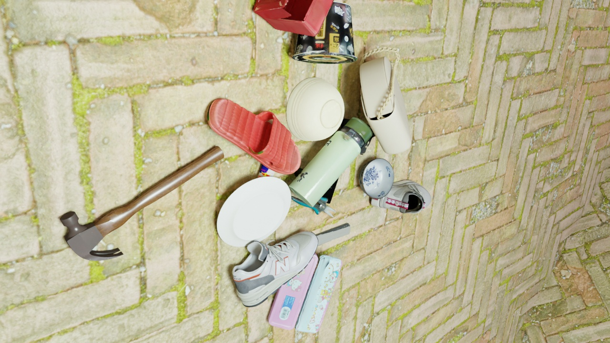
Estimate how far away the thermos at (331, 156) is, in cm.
102.4
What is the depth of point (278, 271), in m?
0.98
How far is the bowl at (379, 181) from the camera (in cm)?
121.1
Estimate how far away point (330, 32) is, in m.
0.87
